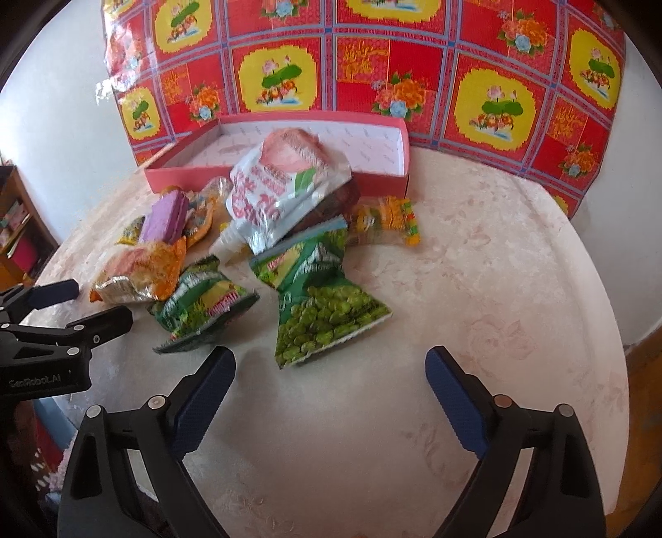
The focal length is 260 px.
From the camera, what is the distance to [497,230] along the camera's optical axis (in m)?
0.19

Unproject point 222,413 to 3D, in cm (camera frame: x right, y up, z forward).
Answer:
(-5.4, -6.7, 10.4)

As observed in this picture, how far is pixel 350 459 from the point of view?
0.09 meters

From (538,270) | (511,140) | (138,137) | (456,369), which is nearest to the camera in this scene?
(456,369)

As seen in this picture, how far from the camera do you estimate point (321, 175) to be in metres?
0.12

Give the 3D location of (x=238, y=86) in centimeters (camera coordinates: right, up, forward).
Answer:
(-13.4, 27.6, 27.3)

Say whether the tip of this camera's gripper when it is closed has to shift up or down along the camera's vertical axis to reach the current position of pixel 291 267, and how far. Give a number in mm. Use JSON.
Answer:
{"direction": "up", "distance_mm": 42}

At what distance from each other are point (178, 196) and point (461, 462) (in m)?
0.25

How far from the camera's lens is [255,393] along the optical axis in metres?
0.11

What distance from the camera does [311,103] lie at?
28.7cm

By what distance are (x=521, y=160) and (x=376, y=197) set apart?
26.6 cm

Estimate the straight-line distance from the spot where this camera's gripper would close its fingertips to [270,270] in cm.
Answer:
5.2

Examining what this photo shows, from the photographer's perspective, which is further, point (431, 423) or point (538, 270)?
point (538, 270)

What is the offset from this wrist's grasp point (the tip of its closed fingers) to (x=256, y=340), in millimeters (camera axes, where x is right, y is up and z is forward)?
(-41, 3, 1)

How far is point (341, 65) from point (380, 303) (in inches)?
11.88

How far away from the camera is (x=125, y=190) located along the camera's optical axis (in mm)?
249

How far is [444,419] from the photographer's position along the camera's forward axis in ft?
0.33

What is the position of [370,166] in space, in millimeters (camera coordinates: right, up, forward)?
(40, 114, 243)

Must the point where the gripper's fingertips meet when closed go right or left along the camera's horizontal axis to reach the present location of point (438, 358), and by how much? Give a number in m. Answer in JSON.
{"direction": "right", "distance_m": 0.045}

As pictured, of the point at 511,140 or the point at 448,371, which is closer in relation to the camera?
the point at 448,371

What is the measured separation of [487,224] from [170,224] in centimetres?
25.6

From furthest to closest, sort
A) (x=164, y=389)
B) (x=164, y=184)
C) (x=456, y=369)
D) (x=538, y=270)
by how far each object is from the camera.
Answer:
1. (x=164, y=184)
2. (x=538, y=270)
3. (x=164, y=389)
4. (x=456, y=369)

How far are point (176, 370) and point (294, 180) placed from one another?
0.12 meters

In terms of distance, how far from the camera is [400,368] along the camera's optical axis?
120mm

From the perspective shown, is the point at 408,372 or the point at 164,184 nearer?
the point at 408,372

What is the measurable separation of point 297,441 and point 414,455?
5.4 cm

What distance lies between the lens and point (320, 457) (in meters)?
0.09
